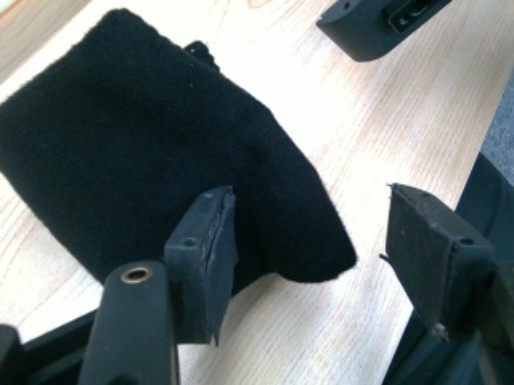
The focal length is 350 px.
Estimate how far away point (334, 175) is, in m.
0.155
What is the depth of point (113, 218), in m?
0.104
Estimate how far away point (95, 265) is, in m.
0.100
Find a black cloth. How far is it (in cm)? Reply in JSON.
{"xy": [130, 130], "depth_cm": 9.9}
